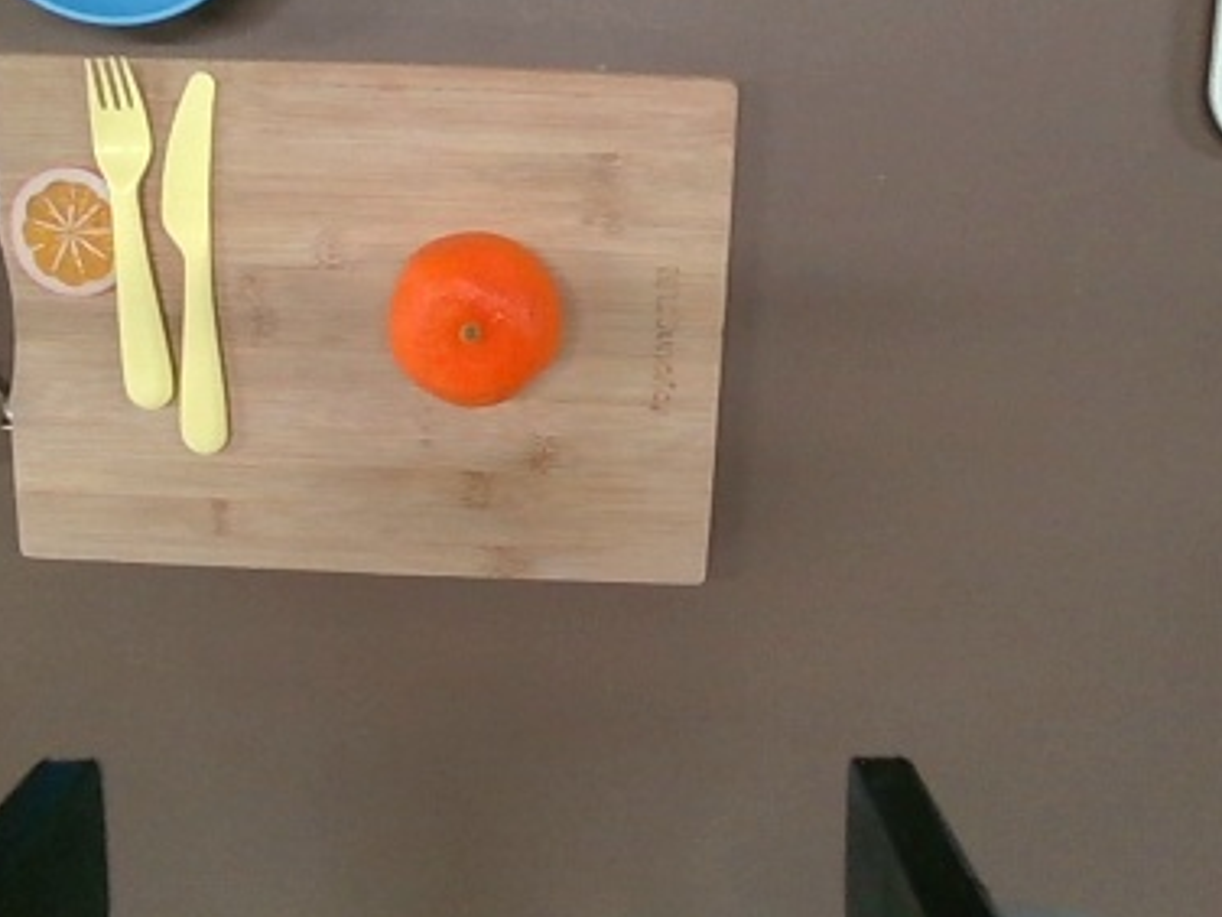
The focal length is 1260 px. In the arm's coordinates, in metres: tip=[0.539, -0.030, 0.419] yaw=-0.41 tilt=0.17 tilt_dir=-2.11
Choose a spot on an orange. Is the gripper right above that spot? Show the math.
Orange: pixel (479, 317)
Where the gripper would land: (555, 212)
Offset right in the picture ≈ -0.030 m
Offset up in the picture ≈ -0.032 m
Picture right, in the arm's axes = (cos(yaw), sin(yaw)) = (cos(-0.41), sin(-0.41)) = (0.917, -0.399)
Picture up, in the arm's axes = (-sin(yaw), cos(yaw)) = (0.399, 0.917)
Move = offset right × picture right + offset up × picture up = -0.030 × (0.917, -0.399) + (-0.032) × (0.399, 0.917) = (-0.040, -0.017) m
Goal = tip + move = (0.539, -0.030) + (-0.040, -0.017) = (0.499, -0.047) m
Length of the move = √((-0.040)² + (-0.017)²) = 0.043 m
Lined up (within 0.02 m)? 0.043 ≥ 0.02, so no
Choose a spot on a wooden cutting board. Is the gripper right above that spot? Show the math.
Wooden cutting board: pixel (583, 180)
Where the gripper would land: (555, 212)
Offset right in the picture ≈ 0.013 m
Offset up in the picture ≈ 0.015 m
Picture right, in the arm's axes = (cos(yaw), sin(yaw)) = (cos(-0.41), sin(-0.41)) = (0.917, -0.399)
Picture up, in the arm's axes = (-sin(yaw), cos(yaw)) = (0.399, 0.917)
Move = offset right × picture right + offset up × picture up = 0.013 × (0.917, -0.399) + 0.015 × (0.399, 0.917) = (0.018, 0.009) m
Goal = tip + move = (0.539, -0.030) + (0.018, 0.009) = (0.557, -0.021) m
Length of the move = √(0.018² + 0.009²) = 0.02012 m
Lined up (within 0.02 m)? 0.02012 ≥ 0.02, so no
